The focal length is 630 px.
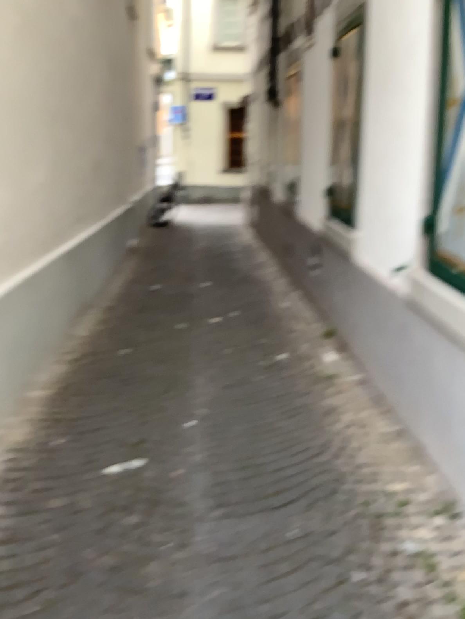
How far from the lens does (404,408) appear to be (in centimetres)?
326

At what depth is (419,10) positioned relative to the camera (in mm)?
2939

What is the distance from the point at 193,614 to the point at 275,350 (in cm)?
282

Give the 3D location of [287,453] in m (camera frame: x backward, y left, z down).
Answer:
(-3.18, -0.28, 0.72)

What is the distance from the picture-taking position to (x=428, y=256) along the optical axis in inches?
113

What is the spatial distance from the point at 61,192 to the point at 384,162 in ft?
7.84

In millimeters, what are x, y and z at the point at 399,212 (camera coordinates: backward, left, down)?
(-3305, -872, -507)

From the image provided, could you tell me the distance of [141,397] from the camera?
3867 millimetres

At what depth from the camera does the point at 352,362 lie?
4482 mm

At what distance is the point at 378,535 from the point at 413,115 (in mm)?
1931

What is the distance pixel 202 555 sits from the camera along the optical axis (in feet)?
7.82

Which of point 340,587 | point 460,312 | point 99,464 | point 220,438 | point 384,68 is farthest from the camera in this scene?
point 384,68

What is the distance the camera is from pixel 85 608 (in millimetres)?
2080

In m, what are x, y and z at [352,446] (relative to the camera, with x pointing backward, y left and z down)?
(-3.22, -0.60, 0.70)

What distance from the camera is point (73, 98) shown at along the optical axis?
4.94m

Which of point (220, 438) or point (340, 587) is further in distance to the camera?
point (220, 438)

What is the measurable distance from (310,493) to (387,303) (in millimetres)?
1213

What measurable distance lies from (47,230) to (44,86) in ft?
3.08

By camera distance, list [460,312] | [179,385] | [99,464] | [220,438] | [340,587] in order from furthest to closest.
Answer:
[179,385] > [220,438] > [99,464] > [460,312] > [340,587]

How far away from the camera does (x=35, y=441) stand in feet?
10.4

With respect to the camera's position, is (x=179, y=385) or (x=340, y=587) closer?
(x=340, y=587)

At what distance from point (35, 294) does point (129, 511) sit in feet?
5.95
